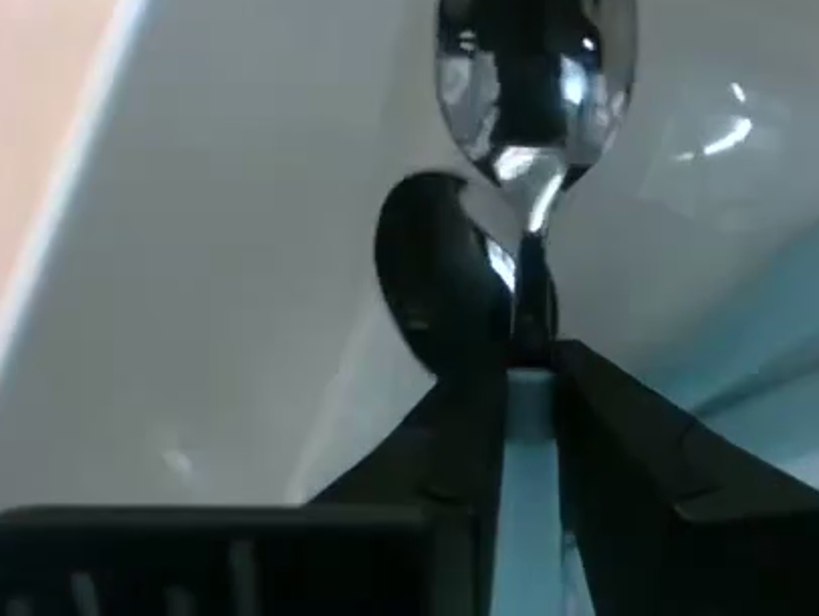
Input: In the camera on the hand, the shiny bowl at [537, 39] is how much up or down from the gripper center line? Measure in centimetres. Format: JSON Count up as positive.
Output: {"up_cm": 5.3}
Input: Forward gap along the approach axis between gripper tips and the shiny bowl at [537, 39]? Measure in centimetres. Format: JSON
Output: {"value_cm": 0.6}
